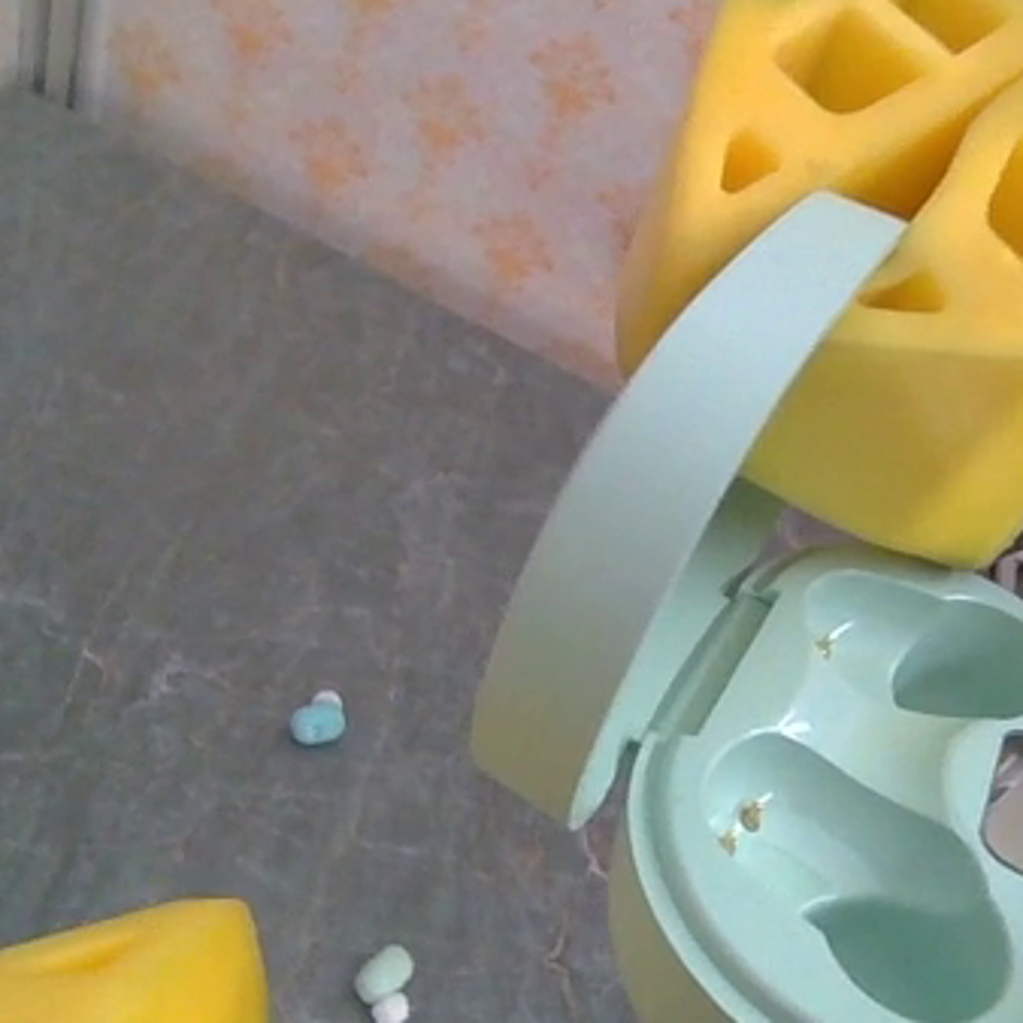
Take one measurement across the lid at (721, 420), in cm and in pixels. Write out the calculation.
True span ~ 4.9 cm
Edges: (497, 780), (858, 203)
Apparent span = sqrt((858 - 497)**2 + (780 - 203)**2) = 681 px
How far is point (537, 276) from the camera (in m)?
0.807
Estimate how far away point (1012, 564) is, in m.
0.801
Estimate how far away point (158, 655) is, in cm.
48.7
